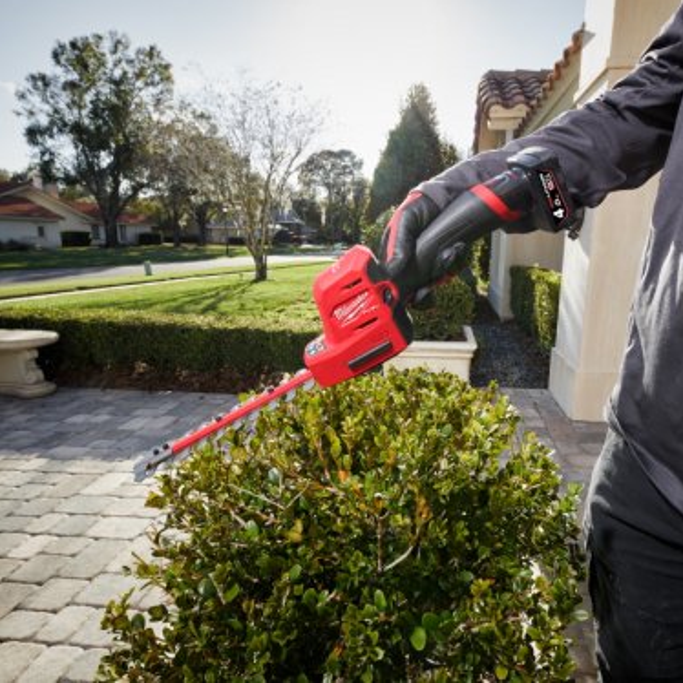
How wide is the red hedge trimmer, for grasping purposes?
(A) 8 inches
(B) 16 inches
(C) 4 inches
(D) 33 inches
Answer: C
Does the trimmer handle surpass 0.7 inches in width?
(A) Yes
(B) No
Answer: A
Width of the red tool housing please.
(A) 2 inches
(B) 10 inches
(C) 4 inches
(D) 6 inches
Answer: C
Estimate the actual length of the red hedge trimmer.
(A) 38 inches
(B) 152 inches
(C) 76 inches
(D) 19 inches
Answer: D
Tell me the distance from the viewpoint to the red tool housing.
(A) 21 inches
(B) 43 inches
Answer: A
